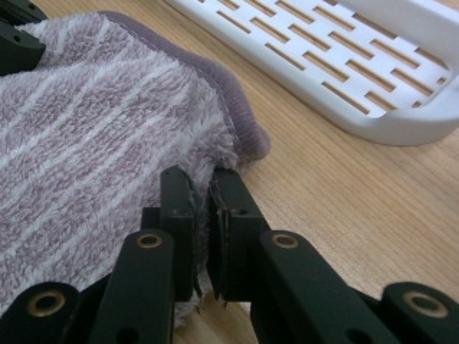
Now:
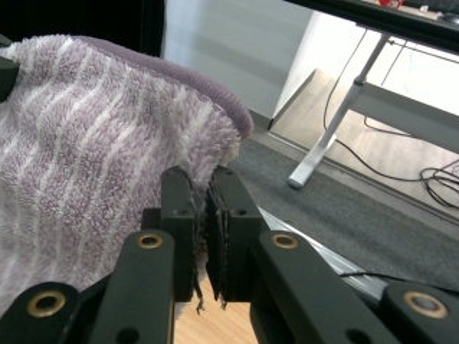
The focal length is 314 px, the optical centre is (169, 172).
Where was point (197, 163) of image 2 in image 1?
moved
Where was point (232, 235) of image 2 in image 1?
on the gripper
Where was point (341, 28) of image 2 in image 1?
out of view
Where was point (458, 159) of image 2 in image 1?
out of view
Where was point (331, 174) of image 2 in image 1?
out of view
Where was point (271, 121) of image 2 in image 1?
out of view
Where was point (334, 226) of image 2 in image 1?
out of view
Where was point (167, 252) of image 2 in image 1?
on the gripper
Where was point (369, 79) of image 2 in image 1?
out of view
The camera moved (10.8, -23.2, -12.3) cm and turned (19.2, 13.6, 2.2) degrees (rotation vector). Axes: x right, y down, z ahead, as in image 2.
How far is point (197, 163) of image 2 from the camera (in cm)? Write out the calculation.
Same point in image 1: it moved, so can't triangulate
Estimated depth ≈ 9.9 cm
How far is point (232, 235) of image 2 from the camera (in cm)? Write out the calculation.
Same point in image 1: it moves with the camera, so can't triangulate
Estimated depth ≈ 7.5 cm
